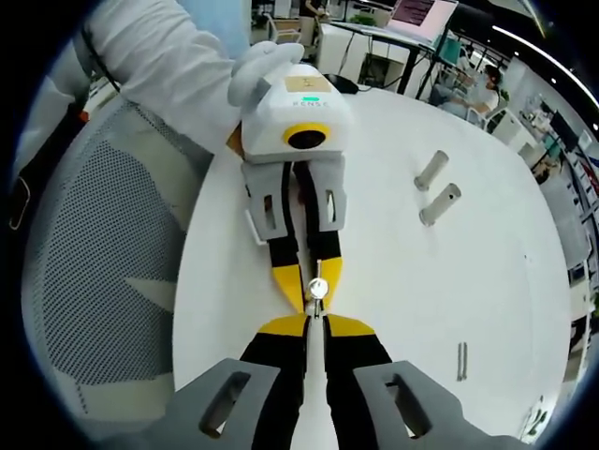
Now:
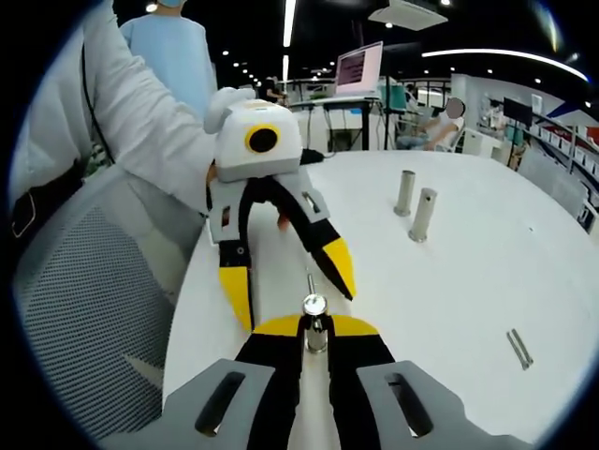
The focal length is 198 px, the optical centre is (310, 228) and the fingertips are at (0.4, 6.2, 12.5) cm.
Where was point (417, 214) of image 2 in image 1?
[435, 201]
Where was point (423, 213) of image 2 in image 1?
[440, 203]
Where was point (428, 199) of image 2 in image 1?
[450, 196]
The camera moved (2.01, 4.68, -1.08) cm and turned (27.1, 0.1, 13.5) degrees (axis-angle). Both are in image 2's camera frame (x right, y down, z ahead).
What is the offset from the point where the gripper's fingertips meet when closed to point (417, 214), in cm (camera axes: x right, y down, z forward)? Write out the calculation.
Match in image 1: (435, 201)
Lens distortion: too large to triangulate
Estimated depth ≈ 21.2 cm
Right of the camera ≈ 12.8 cm
Down from the camera ≈ -1.6 cm
Offset = (right, down, depth) - fingertips = (12.8, -1.6, 21.2) - (0.4, 6.2, 12.5) = (12.4, -7.8, 8.7) cm
Between the fingers? no
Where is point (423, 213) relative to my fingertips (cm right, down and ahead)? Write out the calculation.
Match in image 1: (440, 203)
Lens distortion: too large to triangulate
Estimated depth ≈ 20.2 cm
Right of the camera ≈ 13.1 cm
Down from the camera ≈ -1.7 cm
Offset = (right, down, depth) - fingertips = (13.1, -1.7, 20.2) - (0.4, 6.2, 12.5) = (12.7, -7.9, 7.7) cm
Between the fingers? no
